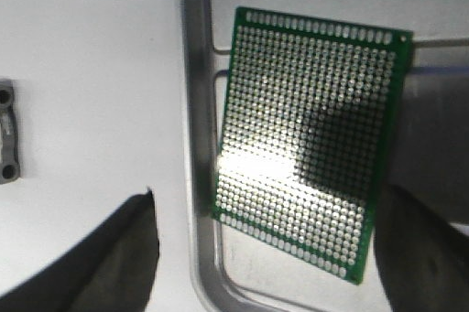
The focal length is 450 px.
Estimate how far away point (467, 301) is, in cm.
6.9
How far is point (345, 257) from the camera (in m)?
0.14
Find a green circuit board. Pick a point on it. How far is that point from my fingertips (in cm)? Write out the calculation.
Where the fingertips would meet: pixel (268, 223), depth ≈ 11.7 cm
Green circuit board: pixel (315, 85), depth ≈ 14.3 cm
Ahead = object depth - fingertip depth = 14.3 - 11.7 = 2.6 cm
Right of the fingertips ≈ 1.6 cm
Down from the fingertips ≈ -3.7 cm
Distance = √(ahead² + right² + down²) = √(2.6² + 1.6² + (-3.7)²) = 4.8 cm
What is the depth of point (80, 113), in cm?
21.4
